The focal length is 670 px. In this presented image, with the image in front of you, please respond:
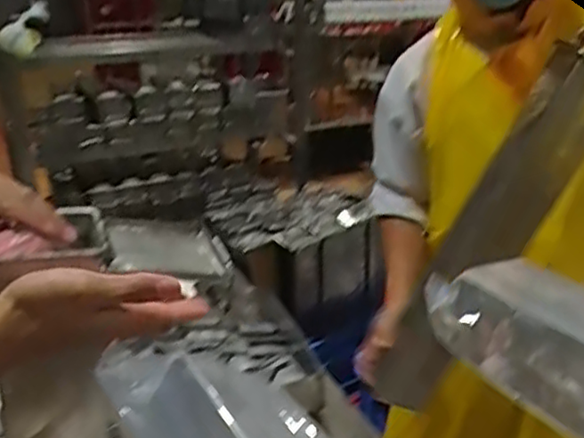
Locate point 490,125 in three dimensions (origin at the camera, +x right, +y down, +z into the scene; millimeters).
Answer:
(350, -164, 1175)

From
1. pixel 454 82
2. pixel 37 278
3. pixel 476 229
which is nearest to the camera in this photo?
pixel 37 278

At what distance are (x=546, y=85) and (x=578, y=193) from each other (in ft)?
0.633

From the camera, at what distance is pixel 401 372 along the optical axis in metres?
1.098

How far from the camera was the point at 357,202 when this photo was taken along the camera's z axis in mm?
2122

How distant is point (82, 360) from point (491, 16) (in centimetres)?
86.1

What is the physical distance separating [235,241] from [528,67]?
106.3cm

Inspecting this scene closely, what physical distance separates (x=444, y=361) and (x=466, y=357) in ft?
1.662

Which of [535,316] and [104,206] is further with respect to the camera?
[104,206]

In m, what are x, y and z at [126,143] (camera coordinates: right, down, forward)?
(-0.595, -0.271, 2.449)

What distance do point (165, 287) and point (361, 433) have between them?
0.831 metres

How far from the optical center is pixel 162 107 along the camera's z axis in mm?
2471

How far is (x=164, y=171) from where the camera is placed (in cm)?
261.7

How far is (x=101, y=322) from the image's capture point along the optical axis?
50.7cm

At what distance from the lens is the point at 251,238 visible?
1.979 meters

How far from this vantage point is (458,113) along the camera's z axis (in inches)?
46.32

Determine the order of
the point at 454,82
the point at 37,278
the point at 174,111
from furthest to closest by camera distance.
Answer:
the point at 174,111 > the point at 454,82 > the point at 37,278

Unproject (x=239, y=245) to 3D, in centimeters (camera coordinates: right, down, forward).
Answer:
(-15.0, 7.6, 195.4)

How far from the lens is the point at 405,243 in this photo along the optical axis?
4.221 feet

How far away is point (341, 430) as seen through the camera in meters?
1.217

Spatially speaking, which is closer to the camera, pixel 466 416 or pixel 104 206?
pixel 466 416

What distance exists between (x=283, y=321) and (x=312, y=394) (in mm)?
326
